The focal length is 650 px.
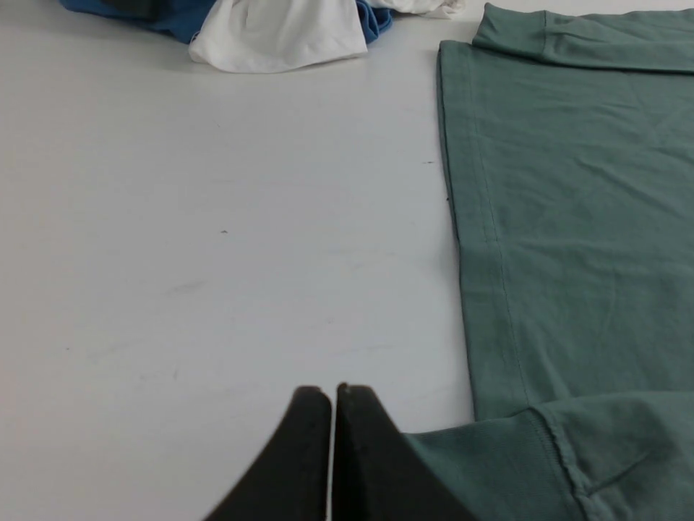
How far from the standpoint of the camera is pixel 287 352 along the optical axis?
297 millimetres

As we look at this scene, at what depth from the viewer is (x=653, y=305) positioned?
1.059 ft

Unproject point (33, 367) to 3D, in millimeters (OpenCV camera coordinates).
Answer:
(-140, 48, 287)

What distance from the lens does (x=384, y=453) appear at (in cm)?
8.9

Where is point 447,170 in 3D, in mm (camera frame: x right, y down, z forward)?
(64, -57, 418)

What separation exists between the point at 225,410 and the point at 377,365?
7.0cm

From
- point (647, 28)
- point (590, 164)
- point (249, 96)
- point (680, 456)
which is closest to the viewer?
point (680, 456)

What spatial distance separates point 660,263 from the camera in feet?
1.140

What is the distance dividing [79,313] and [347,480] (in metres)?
0.258

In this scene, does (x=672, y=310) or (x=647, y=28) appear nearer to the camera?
(x=672, y=310)

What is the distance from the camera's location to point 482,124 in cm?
46.2

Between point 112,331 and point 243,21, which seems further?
point 243,21

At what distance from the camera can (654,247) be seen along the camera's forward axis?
0.357 metres

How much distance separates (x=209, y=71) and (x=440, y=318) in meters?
0.320

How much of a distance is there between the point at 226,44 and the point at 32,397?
350mm

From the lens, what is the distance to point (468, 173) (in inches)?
16.24

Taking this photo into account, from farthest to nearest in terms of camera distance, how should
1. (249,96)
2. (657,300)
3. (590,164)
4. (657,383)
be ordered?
(249,96)
(590,164)
(657,300)
(657,383)

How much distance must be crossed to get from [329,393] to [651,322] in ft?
0.515

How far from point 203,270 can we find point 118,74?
26.3 centimetres

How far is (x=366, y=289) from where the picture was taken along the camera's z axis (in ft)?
1.083

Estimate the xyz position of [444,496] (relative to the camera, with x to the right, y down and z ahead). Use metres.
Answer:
(0.012, 0.029, 0.079)

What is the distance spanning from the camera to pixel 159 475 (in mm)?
248

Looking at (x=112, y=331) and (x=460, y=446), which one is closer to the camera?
(x=460, y=446)
